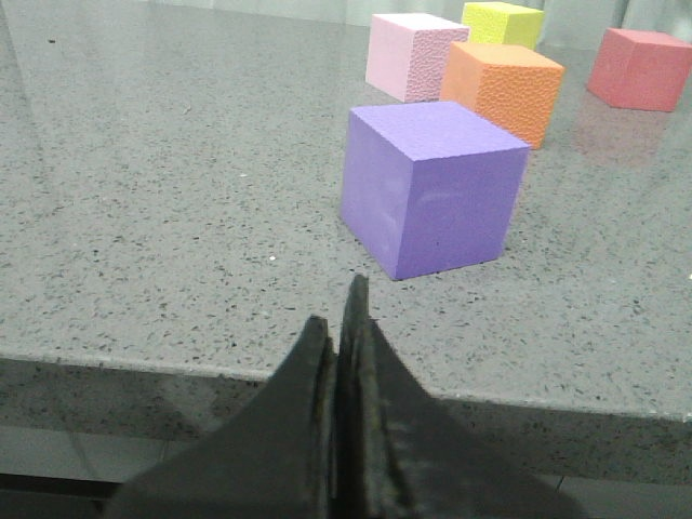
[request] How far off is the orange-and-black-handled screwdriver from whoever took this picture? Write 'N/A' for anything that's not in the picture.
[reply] N/A
